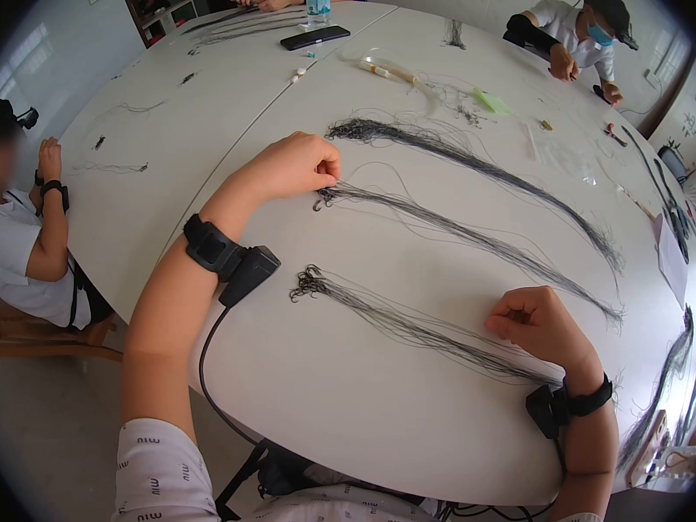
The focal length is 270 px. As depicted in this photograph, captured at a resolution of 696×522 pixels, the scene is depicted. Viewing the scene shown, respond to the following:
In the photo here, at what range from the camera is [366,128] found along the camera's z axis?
13.82 inches

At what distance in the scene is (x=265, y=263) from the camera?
246 millimetres

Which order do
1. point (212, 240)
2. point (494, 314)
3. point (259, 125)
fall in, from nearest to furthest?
1. point (212, 240)
2. point (494, 314)
3. point (259, 125)

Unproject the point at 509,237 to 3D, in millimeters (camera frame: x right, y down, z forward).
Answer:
(204, -30, 291)

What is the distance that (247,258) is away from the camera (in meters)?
0.242

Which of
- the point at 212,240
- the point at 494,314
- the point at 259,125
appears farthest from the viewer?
the point at 259,125

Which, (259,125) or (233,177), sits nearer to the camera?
(233,177)

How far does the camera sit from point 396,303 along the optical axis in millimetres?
271

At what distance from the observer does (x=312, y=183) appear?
267 mm

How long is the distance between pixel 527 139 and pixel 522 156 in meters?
0.061

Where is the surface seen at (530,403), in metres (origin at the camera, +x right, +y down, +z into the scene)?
(0.196, 0.153, 0.204)

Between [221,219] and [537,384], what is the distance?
14.89 inches

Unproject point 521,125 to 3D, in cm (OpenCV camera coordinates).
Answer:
(31.4, -24.7, 36.0)

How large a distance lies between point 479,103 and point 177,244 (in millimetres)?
508

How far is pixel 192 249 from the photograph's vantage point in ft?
0.672

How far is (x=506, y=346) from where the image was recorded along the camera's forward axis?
0.813ft

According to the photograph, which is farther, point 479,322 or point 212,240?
point 479,322

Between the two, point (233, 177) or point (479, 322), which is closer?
point (233, 177)

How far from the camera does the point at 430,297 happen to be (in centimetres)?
27.2

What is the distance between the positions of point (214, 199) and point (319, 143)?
4.69 inches

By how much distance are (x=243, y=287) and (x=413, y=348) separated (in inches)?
7.07

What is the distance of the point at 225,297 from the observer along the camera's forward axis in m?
0.243

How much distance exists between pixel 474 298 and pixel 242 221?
0.830 ft
